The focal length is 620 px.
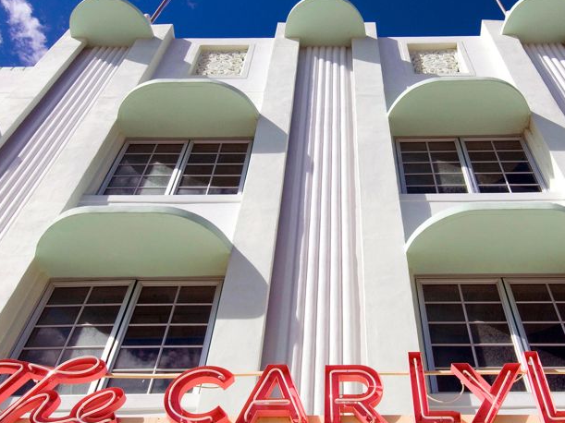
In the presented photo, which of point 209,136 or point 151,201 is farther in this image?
point 209,136

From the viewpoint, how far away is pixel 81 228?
306 inches

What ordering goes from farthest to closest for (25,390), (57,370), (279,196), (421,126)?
(421,126) > (279,196) > (25,390) > (57,370)

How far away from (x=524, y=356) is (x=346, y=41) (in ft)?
30.5

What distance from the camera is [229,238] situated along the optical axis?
8384 mm

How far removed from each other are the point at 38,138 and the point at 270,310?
18.9 feet

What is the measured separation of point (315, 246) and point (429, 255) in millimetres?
1454

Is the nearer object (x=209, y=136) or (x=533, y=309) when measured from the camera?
(x=533, y=309)

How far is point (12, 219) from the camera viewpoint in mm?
8983

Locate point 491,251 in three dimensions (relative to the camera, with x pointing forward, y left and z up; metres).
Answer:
(7.63, -2.64, -0.51)

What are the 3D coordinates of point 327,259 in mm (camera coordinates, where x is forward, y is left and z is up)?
(7715, -571, -606)

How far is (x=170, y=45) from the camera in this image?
13734 mm

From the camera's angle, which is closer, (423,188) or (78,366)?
(78,366)

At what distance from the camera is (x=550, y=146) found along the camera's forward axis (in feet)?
30.7

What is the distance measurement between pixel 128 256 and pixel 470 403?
4.52m

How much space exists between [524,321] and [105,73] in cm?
926

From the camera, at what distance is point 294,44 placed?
12.9 meters

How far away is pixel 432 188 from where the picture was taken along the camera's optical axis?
9.62 metres

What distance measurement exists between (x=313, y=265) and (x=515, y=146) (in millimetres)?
4846

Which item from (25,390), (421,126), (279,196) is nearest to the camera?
(25,390)

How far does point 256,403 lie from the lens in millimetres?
5186

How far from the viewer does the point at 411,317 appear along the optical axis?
6.74 meters

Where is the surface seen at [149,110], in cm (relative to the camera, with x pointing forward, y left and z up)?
(1087, 228, 174)
